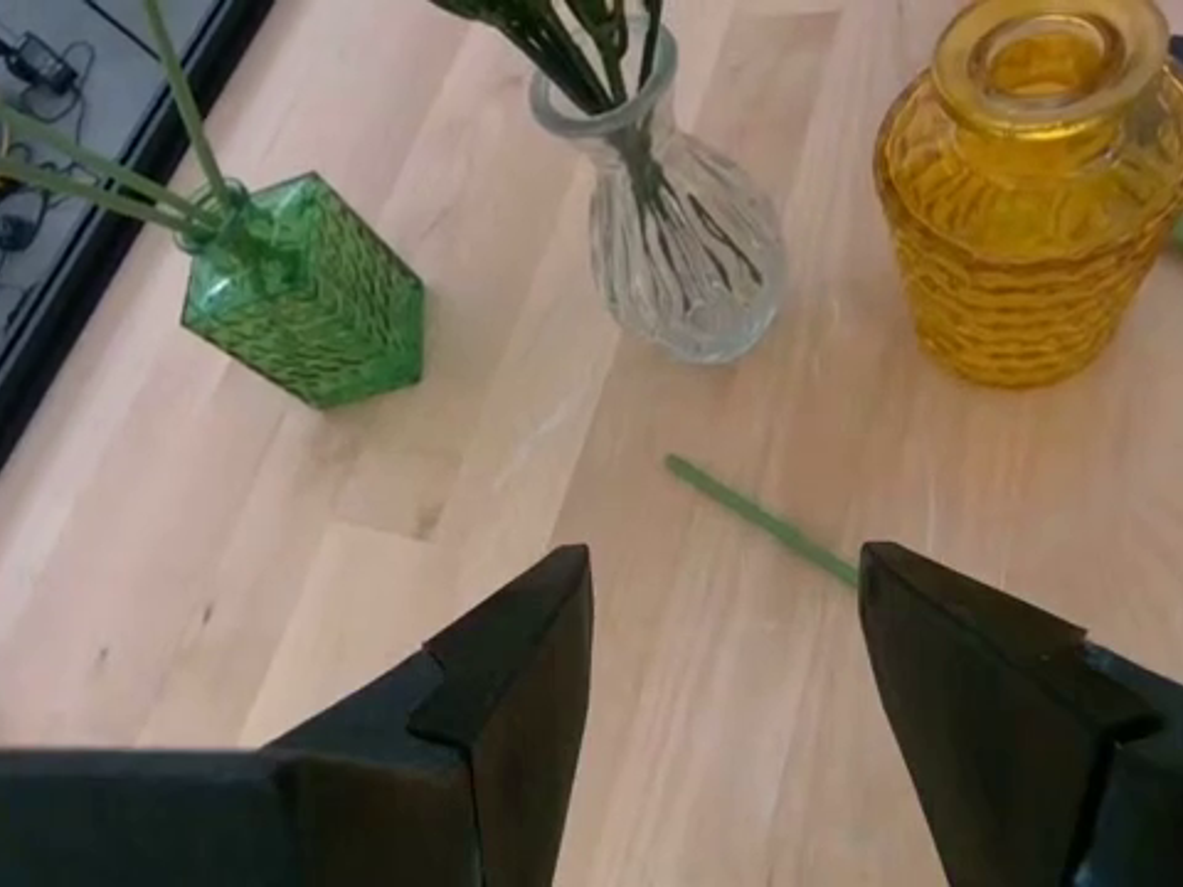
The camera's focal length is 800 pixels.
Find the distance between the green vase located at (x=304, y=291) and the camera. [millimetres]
That's 266 mm.
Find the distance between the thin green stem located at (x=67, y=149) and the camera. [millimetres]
That's 236 mm.
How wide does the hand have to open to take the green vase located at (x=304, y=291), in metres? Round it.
Around 0.08 m, I'd say.
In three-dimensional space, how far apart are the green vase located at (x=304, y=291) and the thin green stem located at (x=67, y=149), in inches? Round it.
approx 3 in
